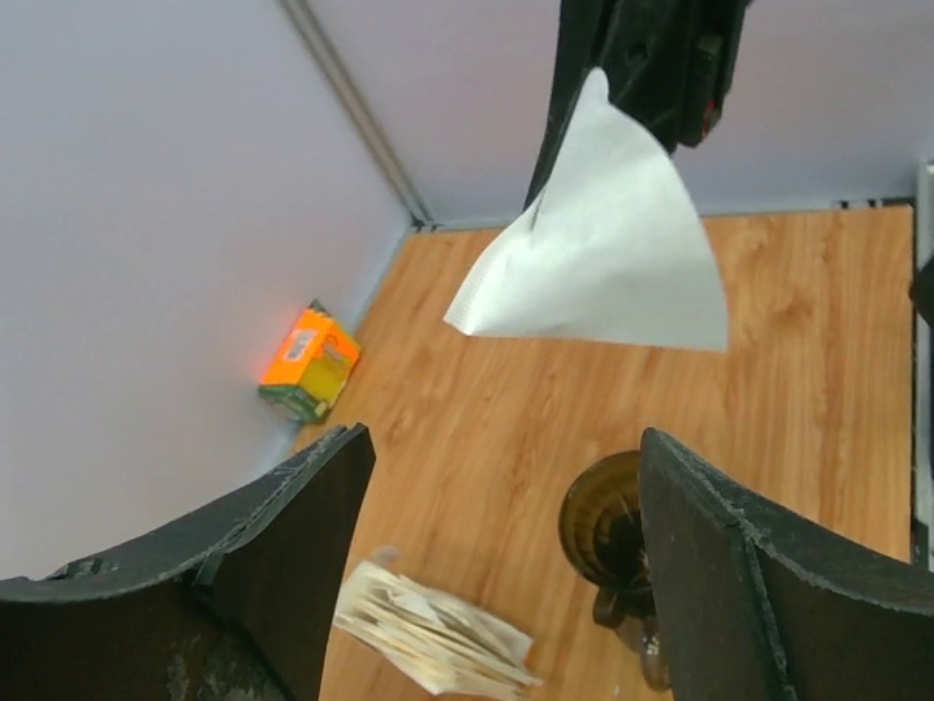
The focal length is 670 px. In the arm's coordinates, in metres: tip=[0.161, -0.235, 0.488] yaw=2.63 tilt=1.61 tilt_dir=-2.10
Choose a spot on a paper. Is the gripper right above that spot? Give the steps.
Paper: at (599, 271)
Where the gripper would land: below the picture
Gap right in the picture ≈ 0.020 m
Gap up in the picture ≈ 0.106 m
Picture right, in the arm's axes = (cos(yaw), sin(yaw)) = (cos(2.63), sin(2.63)) = (-0.872, 0.490)
Picture up, in the arm's axes = (-sin(yaw), cos(yaw)) = (-0.490, -0.872)
Move = gap right · picture right + gap up · picture up = 0.020 · (-0.872, 0.490) + 0.106 · (-0.490, -0.872) = (-0.069, -0.083) m
Goal = tip + move = (0.161, -0.235) + (-0.069, -0.083) = (0.092, -0.318) m
Distance to move = √((-0.069)² + (-0.083)²) = 0.108 m
Lined up (within 0.02 m)? 0.108 ≥ 0.02, so no
